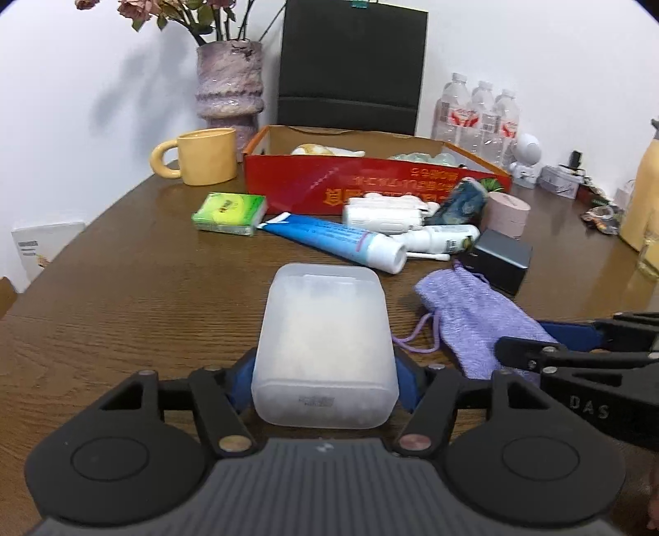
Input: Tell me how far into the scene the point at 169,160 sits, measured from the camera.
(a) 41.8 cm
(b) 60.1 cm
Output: b
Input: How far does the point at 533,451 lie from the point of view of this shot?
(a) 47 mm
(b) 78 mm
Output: a
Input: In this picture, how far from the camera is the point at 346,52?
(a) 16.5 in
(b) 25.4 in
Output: a
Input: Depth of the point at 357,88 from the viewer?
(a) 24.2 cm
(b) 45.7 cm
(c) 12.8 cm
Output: b
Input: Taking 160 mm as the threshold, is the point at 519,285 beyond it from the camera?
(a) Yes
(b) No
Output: a
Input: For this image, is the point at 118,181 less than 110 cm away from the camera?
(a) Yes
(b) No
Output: a
